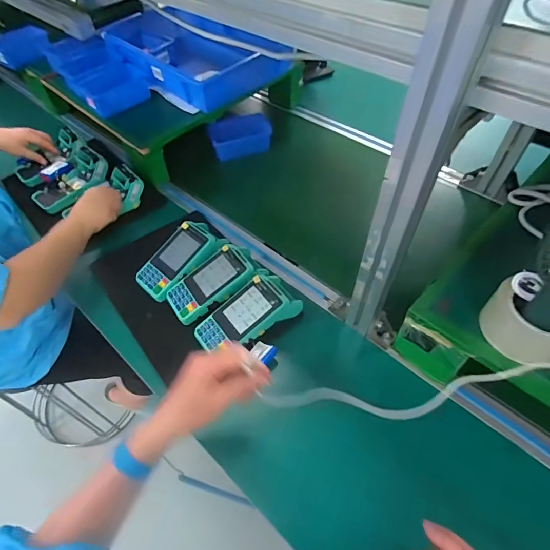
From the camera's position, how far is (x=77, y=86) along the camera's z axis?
85.1 cm

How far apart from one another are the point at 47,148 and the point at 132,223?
0.34 m

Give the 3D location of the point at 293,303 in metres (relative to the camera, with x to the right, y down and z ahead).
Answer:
(0.028, 0.049, 0.578)

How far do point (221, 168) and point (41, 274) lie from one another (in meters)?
0.57

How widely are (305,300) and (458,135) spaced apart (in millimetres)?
338

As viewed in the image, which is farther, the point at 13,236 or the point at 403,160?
the point at 13,236

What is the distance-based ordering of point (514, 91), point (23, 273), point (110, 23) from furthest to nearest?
point (110, 23)
point (23, 273)
point (514, 91)

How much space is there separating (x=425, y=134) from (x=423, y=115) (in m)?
0.02

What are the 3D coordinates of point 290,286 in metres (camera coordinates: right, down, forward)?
(0.026, 0.022, 0.635)

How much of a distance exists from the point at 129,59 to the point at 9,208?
49.3 cm

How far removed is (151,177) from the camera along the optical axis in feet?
2.70

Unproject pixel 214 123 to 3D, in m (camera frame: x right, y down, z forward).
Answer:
(-0.145, -0.355, 0.879)

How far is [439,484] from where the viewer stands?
55.4 centimetres

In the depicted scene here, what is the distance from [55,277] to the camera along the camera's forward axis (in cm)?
63.3

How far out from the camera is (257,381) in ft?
1.36

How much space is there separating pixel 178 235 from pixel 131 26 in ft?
2.11

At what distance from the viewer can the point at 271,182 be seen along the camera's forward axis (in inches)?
46.74

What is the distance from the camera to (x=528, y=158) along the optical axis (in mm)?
755

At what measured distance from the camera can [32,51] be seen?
1.00 metres

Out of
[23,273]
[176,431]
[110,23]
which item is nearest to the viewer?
[176,431]

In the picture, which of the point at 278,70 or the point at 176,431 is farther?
the point at 278,70

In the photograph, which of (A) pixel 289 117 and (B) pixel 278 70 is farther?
(A) pixel 289 117

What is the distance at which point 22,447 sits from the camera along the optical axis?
1383 mm
